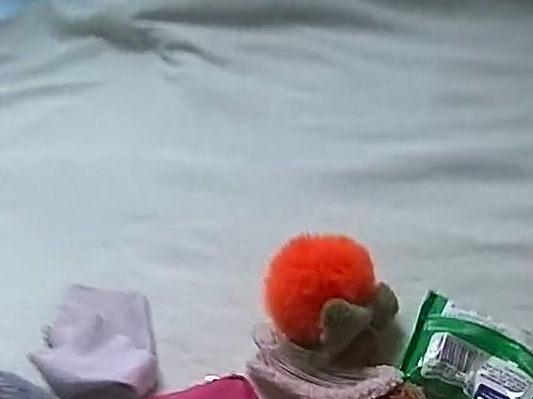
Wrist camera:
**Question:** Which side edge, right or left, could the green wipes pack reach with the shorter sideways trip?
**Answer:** right

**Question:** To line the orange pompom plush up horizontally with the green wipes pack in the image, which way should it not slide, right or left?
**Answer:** left

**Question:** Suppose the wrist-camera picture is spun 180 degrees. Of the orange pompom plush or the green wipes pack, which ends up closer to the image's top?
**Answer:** the green wipes pack

